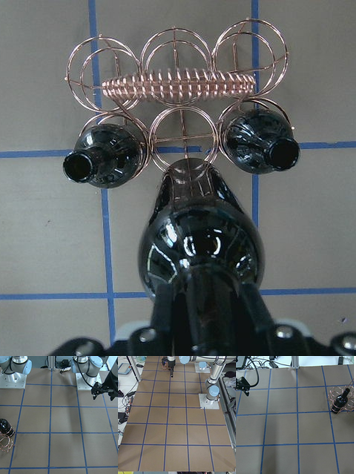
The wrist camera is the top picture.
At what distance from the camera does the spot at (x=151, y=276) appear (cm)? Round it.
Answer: Approximately 19cm.
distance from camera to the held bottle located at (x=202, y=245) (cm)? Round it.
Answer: Maybe 18cm.
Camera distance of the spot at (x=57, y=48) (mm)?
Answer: Approximately 511mm.
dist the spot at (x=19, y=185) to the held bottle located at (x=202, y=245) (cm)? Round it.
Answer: They're about 45cm apart.
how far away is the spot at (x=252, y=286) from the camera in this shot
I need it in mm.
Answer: 146mm or so.
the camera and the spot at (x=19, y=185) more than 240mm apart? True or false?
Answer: true
